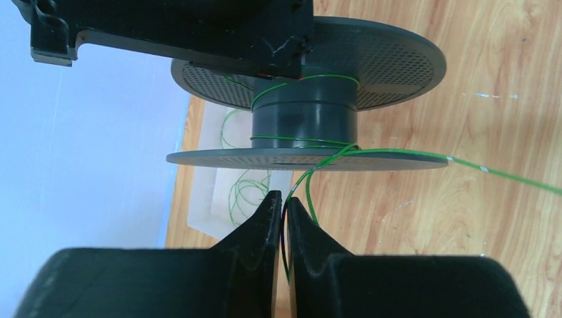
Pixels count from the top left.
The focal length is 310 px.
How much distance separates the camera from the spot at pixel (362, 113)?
approximately 446 millimeters
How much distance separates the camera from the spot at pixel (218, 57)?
approximately 104 millimeters
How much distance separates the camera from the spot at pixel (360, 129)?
approximately 447 millimeters
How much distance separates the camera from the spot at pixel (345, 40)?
approximately 166 millimeters
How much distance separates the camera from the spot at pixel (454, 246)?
approximately 374 millimeters
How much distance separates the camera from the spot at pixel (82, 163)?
approximately 527 millimeters
